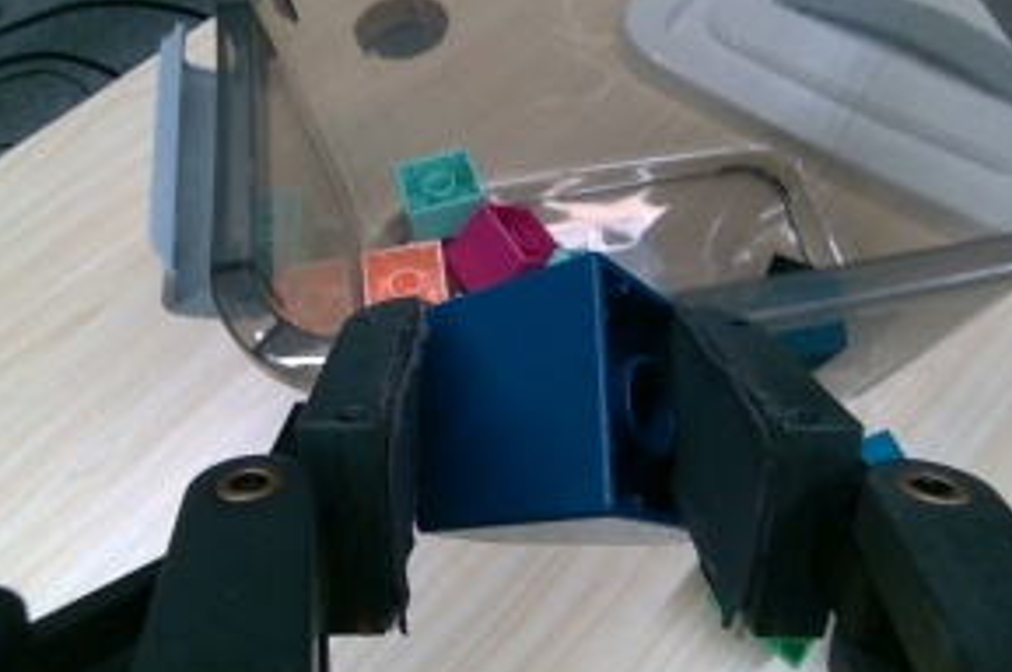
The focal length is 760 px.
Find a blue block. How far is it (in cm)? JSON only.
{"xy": [548, 418], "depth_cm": 9.1}
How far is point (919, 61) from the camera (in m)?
0.350
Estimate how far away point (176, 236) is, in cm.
19.1
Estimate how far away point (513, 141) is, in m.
0.357
